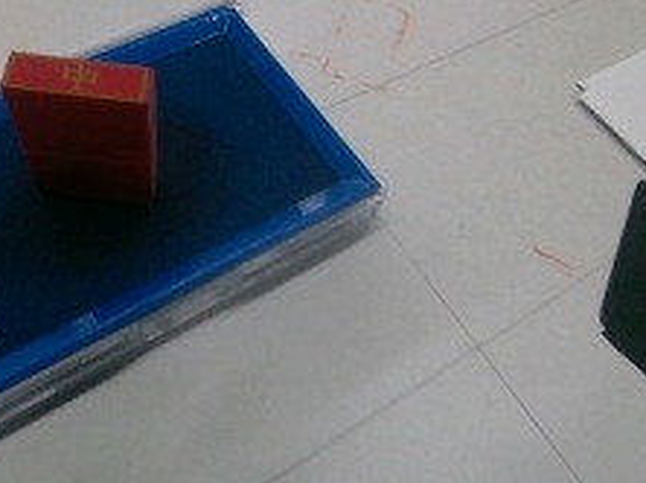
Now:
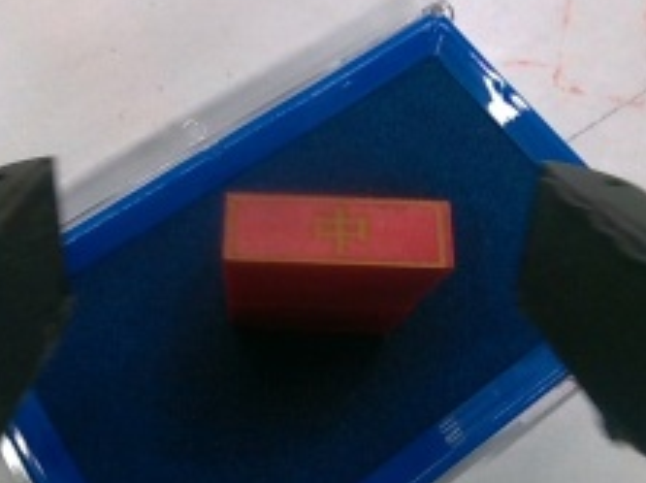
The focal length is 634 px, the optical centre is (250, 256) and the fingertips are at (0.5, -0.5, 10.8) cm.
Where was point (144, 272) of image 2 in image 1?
out of view
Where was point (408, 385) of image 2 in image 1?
[164, 239]
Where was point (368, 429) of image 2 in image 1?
[129, 264]
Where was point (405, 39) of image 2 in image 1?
[202, 20]
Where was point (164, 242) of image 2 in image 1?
[1, 135]
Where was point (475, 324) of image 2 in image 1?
[219, 205]
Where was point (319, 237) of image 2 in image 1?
[66, 80]
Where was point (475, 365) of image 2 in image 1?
[214, 230]
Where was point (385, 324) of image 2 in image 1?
[146, 194]
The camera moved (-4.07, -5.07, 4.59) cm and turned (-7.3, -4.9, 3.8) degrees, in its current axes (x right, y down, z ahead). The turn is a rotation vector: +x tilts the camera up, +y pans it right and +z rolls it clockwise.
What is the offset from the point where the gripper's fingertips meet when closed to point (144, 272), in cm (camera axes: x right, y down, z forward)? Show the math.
Match in image 1: out of view, so can't triangulate
Depth by eye ≈ 13.3 cm
Right of the camera = (x - centre x) * depth / focal length = (144 - 250) * 13.3 / 634 = -2.2 cm
Down from the camera = (y - centre y) * depth / focal length = (272 - 256) * 13.3 / 634 = 0.3 cm
From the fingertips = (right, down, depth) - fingertips = (-2.2, 0.3, 13.3) - (0.5, -0.5, 10.8) = (-2.7, 0.8, 2.5) cm
Between the fingers? no
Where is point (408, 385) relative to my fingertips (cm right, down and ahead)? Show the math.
Match in image 1: (164, 239)
Lens distortion: small
Without the rotation = (164, 239) rotated by (7.3, 4.9, -3.8) degrees = (214, 162)
Shift in y = 162 - 385 = -223 px
Pixels from centre = 162 - 256 = -94 px
Depth = (focal length * move down - pixels from centre * move ahead) / shift = (634 * (-5.07) - (-94) * 4.59) / (-223) = (-3214.38 - (-431.46)) / (-223) = -2782.92 / (-223) = 12.5 cm
Right of the camera = (x - centre x) * depth / focal length = (408 - 250) * 12.5 / 634 = 3.1 cm
Down from the camera = (y - centre y) * depth / focal length = (385 - 256) * 12.5 / 634 = 2.5 cm
From the fingertips = (right, down, depth) - fingertips = (3.1, 2.5, 12.5) - (0.5, -0.5, 10.8) = (2.6, 3.0, 1.7) cm
Between the fingers? no
